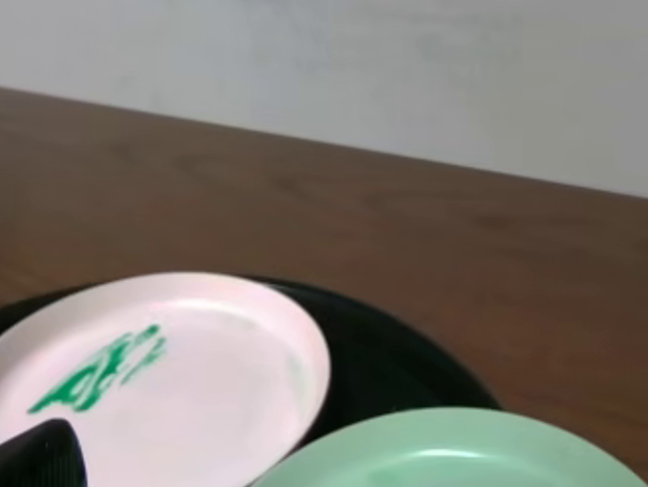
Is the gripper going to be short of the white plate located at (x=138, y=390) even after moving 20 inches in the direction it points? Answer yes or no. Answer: no
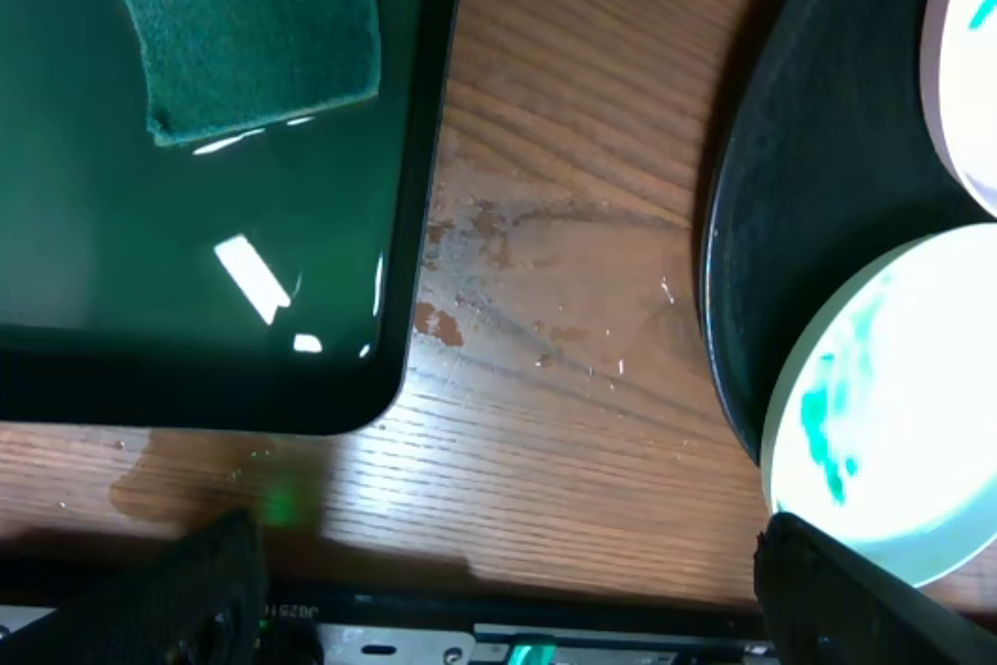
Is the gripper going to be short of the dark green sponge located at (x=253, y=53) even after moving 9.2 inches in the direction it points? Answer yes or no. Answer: no
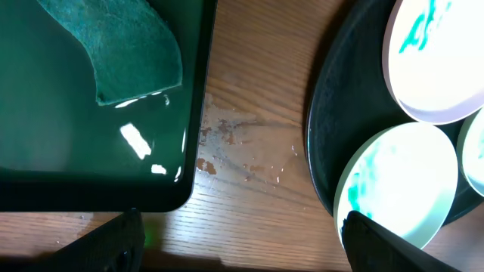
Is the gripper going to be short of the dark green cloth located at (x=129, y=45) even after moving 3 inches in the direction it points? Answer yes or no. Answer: yes
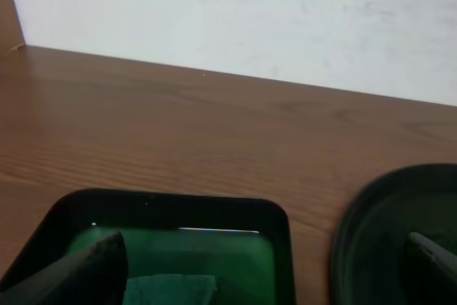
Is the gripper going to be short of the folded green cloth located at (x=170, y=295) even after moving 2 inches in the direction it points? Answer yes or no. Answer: yes
